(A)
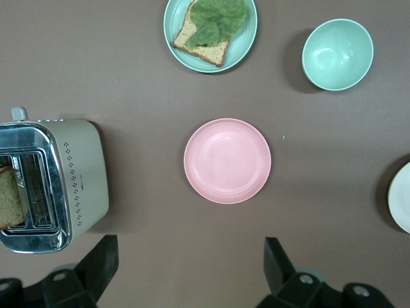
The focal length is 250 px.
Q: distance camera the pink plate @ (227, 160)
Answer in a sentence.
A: From the viewpoint of this photo, the pink plate @ (227, 160) is 591 mm away.
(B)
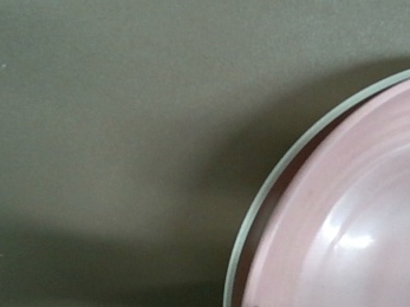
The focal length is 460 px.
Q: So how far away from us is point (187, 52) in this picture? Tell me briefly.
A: From the lens, point (187, 52) is about 177 mm away.
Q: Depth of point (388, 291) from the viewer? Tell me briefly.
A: The camera's distance to point (388, 291) comes out to 176 mm.
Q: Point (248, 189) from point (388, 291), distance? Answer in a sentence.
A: Measured in 3D, the distance from point (248, 189) to point (388, 291) is 71 mm.
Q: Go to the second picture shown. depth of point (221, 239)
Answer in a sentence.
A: Relative to the camera, point (221, 239) sits at a depth of 194 mm.
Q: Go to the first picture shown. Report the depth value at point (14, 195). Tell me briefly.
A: Measured from the camera, point (14, 195) is 455 mm away.
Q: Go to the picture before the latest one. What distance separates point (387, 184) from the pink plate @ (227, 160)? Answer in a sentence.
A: In the real scene, point (387, 184) and the pink plate @ (227, 160) are separated by 374 mm, point to point.
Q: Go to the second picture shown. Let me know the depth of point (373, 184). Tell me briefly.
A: The camera's distance to point (373, 184) comes out to 164 mm.
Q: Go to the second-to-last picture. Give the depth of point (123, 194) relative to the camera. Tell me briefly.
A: Point (123, 194) has a depth from the camera of 628 mm.
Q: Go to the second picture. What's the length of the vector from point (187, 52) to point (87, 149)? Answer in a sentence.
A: The segment joining point (187, 52) and point (87, 149) has a length of 53 mm.
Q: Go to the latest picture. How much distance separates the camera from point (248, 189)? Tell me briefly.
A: The depth at point (248, 189) is 190 mm.
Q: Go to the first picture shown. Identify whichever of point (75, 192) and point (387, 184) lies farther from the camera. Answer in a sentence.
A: Of point (75, 192) and point (387, 184), the one sitting further away is point (387, 184).
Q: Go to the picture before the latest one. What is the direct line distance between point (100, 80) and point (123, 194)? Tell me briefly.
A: distance from point (100, 80) to point (123, 194) is roughly 280 mm
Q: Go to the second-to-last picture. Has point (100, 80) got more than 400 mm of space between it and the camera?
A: Yes
